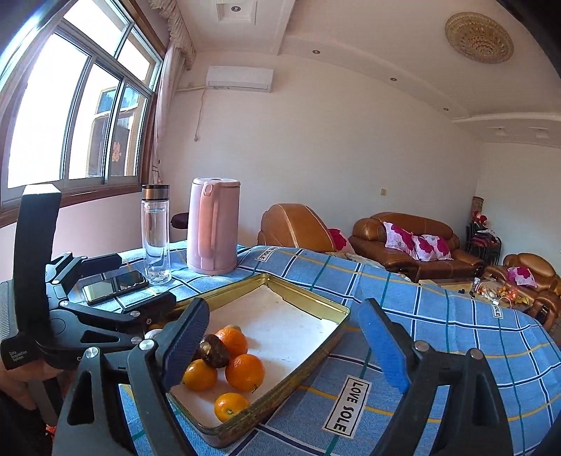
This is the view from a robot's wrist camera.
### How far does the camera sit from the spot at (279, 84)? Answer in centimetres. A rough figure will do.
About 216 centimetres.

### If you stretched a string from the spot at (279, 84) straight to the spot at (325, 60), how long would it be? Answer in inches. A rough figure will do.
About 30 inches.

